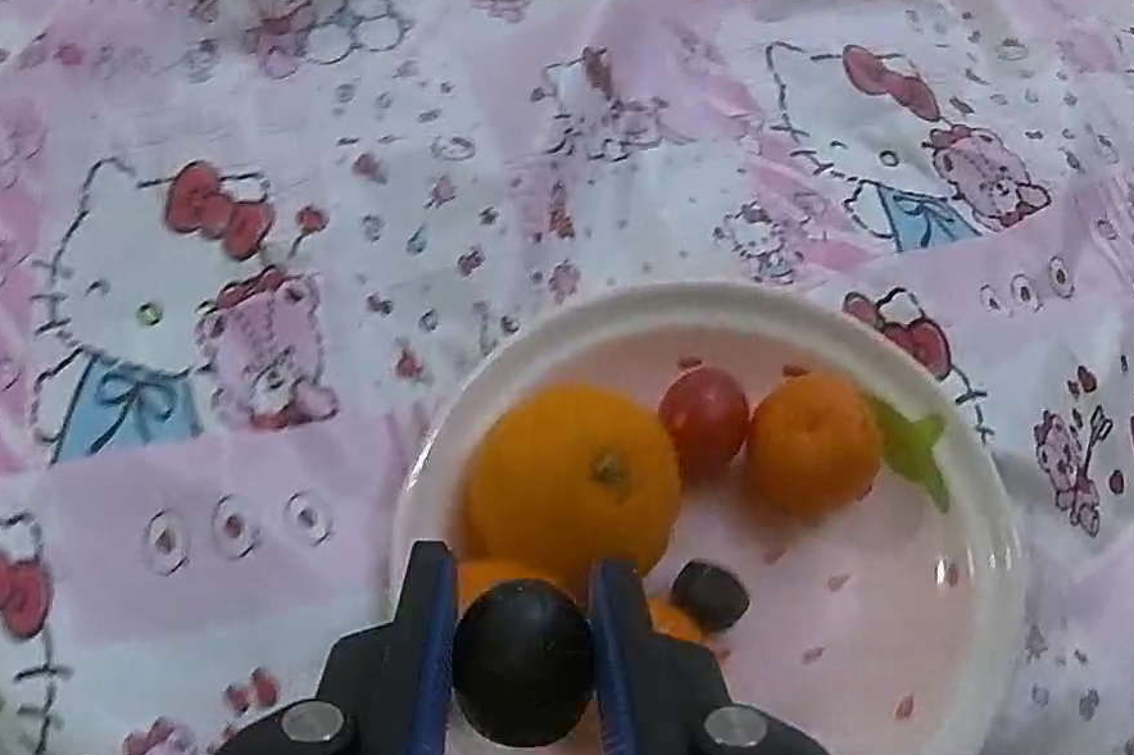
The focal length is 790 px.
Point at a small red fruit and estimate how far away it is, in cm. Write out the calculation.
Pixel: (703, 415)
Edge pixels: (689, 369), (727, 470)
Span in the image = sqrt((727 - 689)^2 + (470 - 369)^2) = 108 px
True span: about 3.5 cm
Distance from the camera = focal length * true span / span in the image = 790 * 3.5 / 108 = 25.6 cm
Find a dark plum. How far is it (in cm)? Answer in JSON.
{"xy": [521, 669], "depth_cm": 10.7}
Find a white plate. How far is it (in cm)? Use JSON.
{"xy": [976, 477], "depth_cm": 23.4}
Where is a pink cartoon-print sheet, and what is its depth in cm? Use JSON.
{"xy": [130, 195], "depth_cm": 28.5}
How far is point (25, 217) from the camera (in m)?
0.269
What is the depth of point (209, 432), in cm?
23.8
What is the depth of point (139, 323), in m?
0.257
